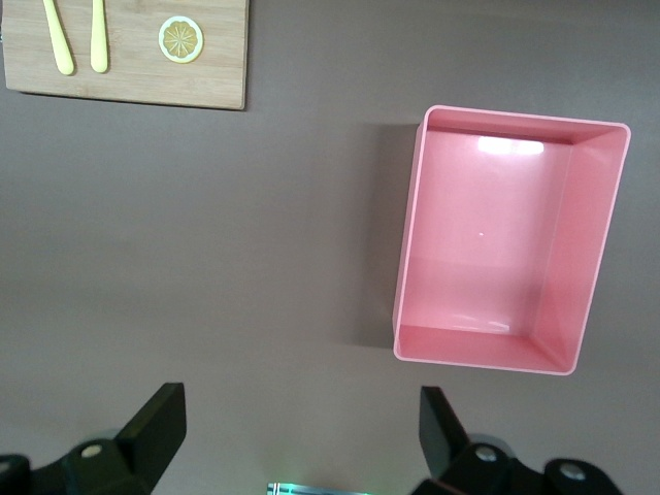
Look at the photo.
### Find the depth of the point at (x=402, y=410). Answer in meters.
0.644 meters

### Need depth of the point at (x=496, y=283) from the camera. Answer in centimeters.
59.9 centimeters

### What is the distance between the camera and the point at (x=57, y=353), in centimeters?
64.4 centimeters

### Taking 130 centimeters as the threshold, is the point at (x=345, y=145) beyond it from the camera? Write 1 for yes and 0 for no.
0

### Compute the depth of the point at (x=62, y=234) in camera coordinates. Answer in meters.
0.606 meters

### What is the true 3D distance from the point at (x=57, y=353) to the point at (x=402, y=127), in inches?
25.6 inches

